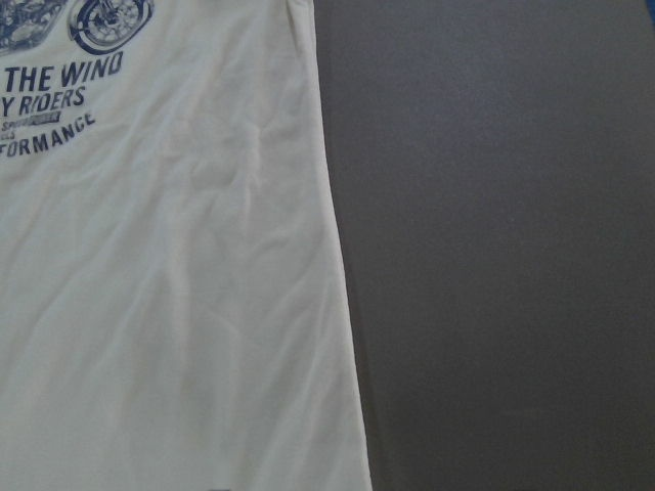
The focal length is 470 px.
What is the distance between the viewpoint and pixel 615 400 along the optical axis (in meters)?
0.173

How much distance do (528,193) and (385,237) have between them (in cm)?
6.5

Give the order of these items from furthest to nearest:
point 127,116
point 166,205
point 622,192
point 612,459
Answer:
1. point 127,116
2. point 166,205
3. point 622,192
4. point 612,459

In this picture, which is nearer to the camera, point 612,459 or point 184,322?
point 612,459

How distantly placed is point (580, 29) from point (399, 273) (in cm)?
15.5

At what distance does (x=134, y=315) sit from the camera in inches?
8.17

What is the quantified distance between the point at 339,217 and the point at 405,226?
0.099 ft

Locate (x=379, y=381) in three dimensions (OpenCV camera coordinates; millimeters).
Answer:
(20, 54, 187)

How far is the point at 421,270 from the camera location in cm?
20.0

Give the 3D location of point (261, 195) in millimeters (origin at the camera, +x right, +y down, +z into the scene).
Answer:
(-31, -22, 221)

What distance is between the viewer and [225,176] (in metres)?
0.227

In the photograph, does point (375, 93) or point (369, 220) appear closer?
point (369, 220)

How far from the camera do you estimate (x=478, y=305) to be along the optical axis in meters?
0.192

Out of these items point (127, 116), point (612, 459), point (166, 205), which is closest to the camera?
point (612, 459)

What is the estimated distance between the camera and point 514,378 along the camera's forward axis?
180mm

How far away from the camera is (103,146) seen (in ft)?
0.801

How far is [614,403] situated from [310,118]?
176mm

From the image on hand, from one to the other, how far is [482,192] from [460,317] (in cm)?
5.7

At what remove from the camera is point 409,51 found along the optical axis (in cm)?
24.2

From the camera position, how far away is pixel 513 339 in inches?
7.31

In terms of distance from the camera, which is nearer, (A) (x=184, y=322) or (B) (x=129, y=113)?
(A) (x=184, y=322)

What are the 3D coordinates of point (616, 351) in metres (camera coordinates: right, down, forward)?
(0.109, 0.041, 0.179)

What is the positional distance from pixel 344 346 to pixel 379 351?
0.046ft
